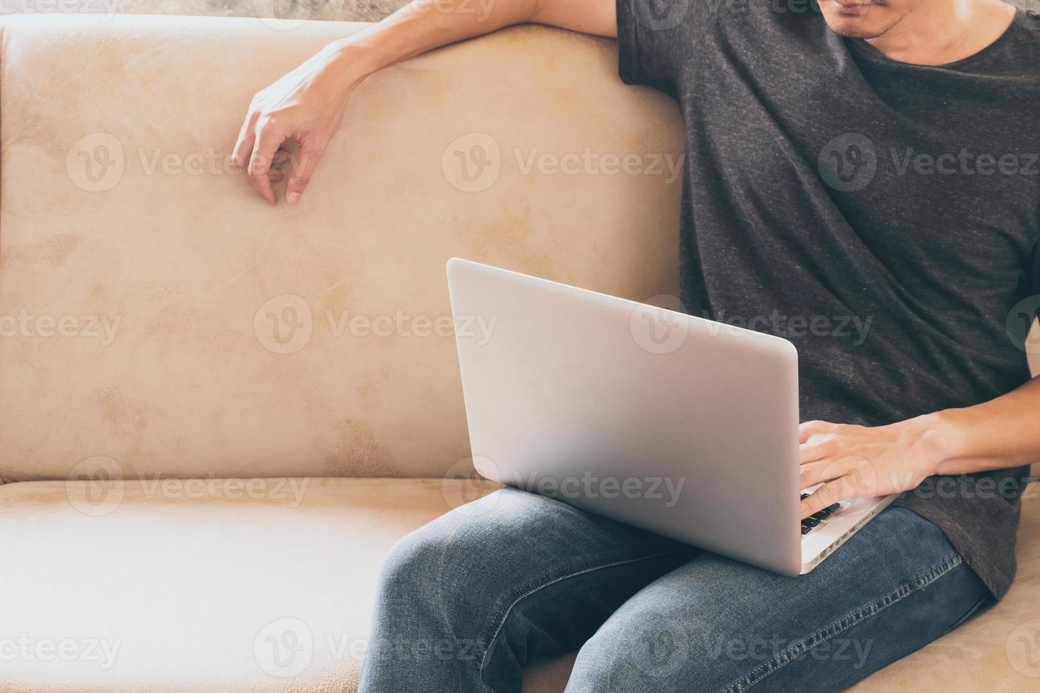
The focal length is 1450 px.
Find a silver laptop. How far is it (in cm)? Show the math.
Pixel: (641, 416)
Edge pixels: (453, 314), (862, 526)
Size in pixels = √((862 - 453)² + (526 - 314)²) = 461 px
True size ≈ 41.0 cm
Depth = focal length × true size / size in pixels = 1450 × 41.0 / 461 = 129.0 cm
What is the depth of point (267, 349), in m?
1.762
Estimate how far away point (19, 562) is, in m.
1.566
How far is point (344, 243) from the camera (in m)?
1.758
